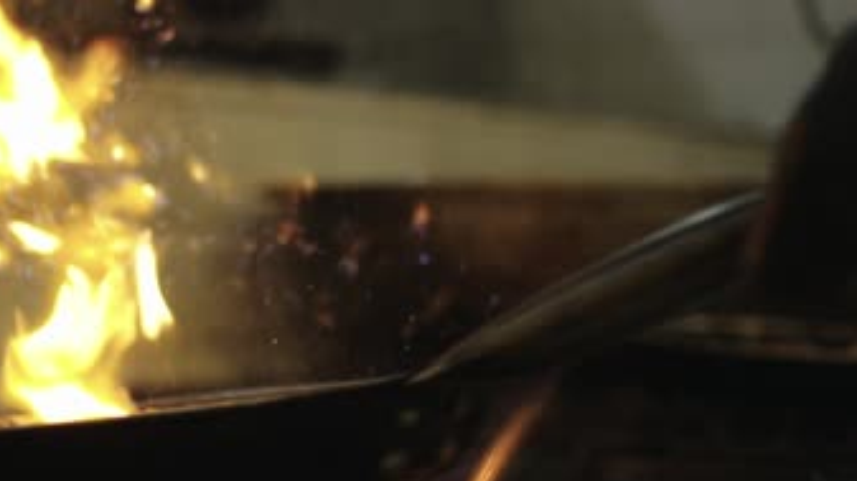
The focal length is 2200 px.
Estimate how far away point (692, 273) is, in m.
1.151
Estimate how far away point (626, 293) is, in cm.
112.7
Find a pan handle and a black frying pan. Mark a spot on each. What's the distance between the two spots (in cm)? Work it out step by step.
Pan handle: at (611, 296), depth ≈ 112.4 cm
Black frying pan: at (324, 418), depth ≈ 104.8 cm
Difference in the image plane ≈ 16.1 cm
Depth difference = 112.4 - 104.8 = 7.6 cm
Distance = √(difference in the image plane² + depth difference²) = √(16.1² + 7.6²) = 17.8 cm
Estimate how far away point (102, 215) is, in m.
1.501
